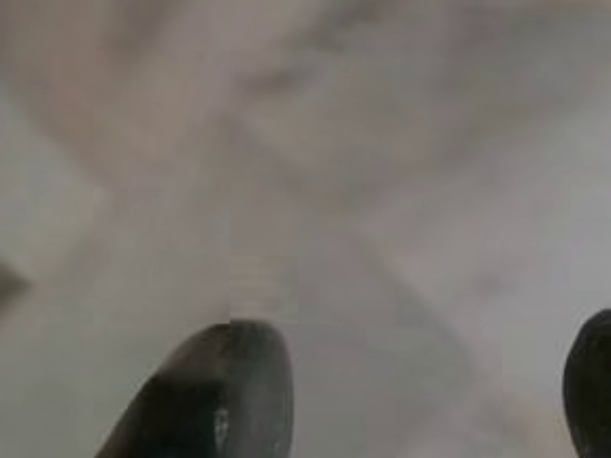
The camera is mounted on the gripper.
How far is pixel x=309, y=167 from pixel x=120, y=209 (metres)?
roughly 0.185 metres

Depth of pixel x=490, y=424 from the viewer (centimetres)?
roughly 68.1 centimetres

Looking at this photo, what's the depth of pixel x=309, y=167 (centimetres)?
roughly 79.2 centimetres

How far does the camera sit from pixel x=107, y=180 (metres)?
roughly 0.837 metres

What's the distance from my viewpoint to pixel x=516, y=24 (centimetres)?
roughly 77.4 centimetres

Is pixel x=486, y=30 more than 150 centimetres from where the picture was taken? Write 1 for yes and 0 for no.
0

